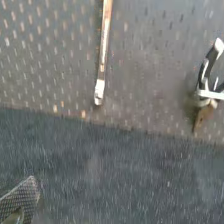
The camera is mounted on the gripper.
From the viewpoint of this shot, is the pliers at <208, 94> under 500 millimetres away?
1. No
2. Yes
2. Yes
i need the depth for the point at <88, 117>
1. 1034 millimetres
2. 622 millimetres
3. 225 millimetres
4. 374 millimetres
4. 374 millimetres
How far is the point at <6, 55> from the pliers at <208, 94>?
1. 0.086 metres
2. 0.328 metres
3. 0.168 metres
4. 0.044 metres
2. 0.328 metres
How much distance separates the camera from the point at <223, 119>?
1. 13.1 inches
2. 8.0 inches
1. 13.1 inches
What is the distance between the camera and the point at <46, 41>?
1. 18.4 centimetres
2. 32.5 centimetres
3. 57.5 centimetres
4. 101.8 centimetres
2. 32.5 centimetres
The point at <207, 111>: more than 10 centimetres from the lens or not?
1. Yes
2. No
1. Yes
